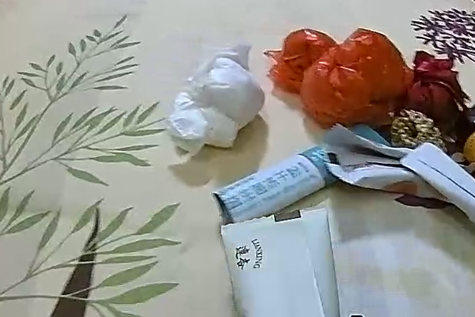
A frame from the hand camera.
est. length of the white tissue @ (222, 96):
4.9cm.
